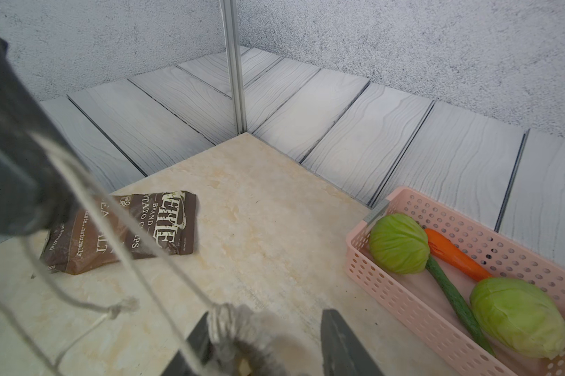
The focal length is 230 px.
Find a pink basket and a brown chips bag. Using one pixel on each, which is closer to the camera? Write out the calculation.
Pink basket: at (411, 295), depth ≈ 31.7 cm
Brown chips bag: at (77, 250), depth ≈ 43.2 cm
Comparison: 31.7 < 43.2
Answer: pink basket
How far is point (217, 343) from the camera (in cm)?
8.1
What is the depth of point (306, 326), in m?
0.363
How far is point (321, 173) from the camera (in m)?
0.611
